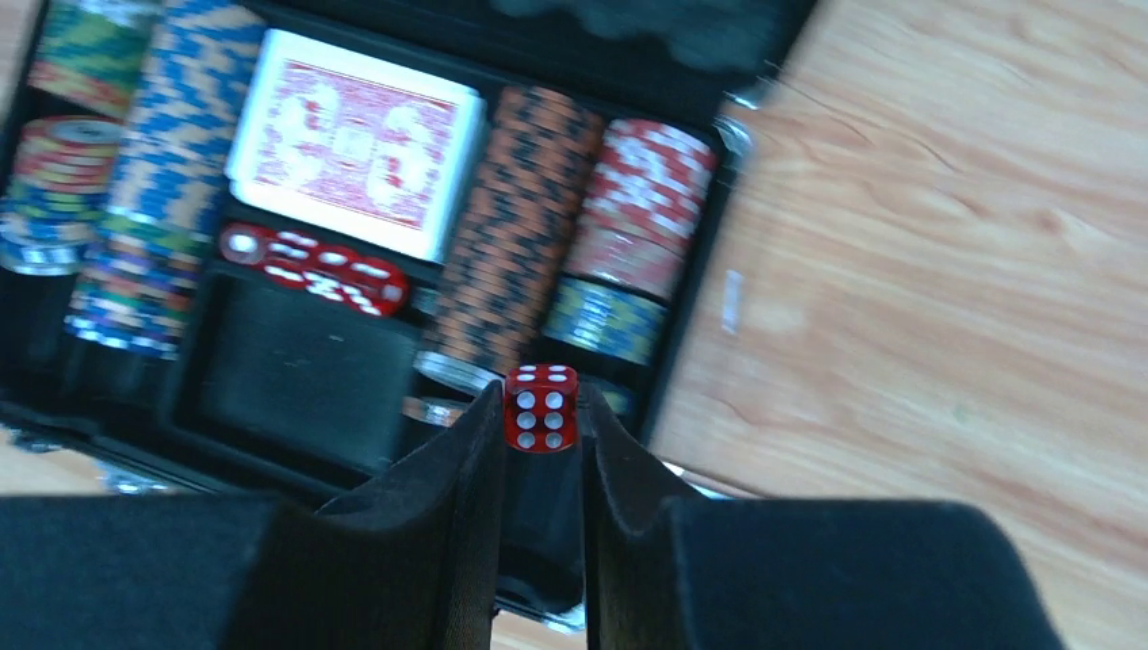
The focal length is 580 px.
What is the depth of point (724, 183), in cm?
21.8
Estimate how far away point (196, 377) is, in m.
0.26
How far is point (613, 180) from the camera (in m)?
0.21
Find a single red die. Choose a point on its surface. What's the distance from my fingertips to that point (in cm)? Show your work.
Where the fingertips would meet: pixel (545, 398), depth ≈ 14.9 cm
Single red die: pixel (542, 406), depth ≈ 14.4 cm
Ahead = object depth - fingertip depth = 14.4 - 14.9 = -0.5 cm
Right of the fingertips ≈ -0.1 cm
Down from the fingertips ≈ 0.2 cm
Total distance = √(ahead² + right² + down²) = √((-0.5)² + (-0.1)² + 0.2²) = 0.5 cm
